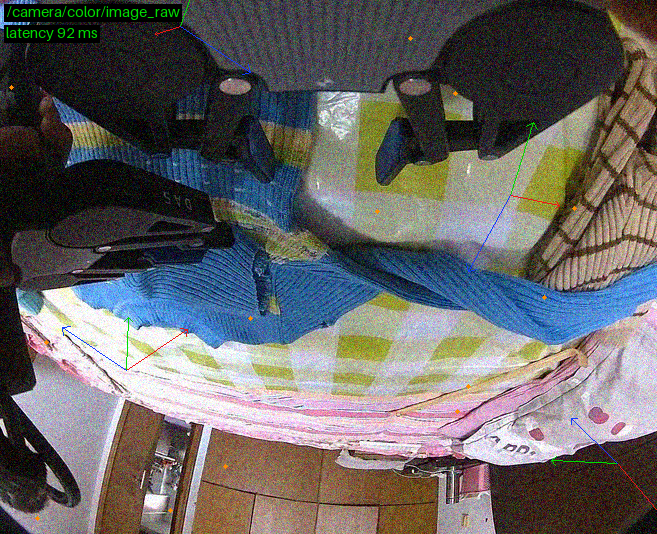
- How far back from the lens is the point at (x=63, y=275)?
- 13.3 centimetres or so.
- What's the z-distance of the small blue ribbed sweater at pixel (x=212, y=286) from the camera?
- 24.0 centimetres or so.
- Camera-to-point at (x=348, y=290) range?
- Looks like 23.9 centimetres.
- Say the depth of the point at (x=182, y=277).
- About 24.4 centimetres.
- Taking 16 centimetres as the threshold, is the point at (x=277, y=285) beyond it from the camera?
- yes
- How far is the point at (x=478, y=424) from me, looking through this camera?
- It's about 55.6 centimetres away.
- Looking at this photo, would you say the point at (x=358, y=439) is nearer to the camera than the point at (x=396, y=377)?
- no
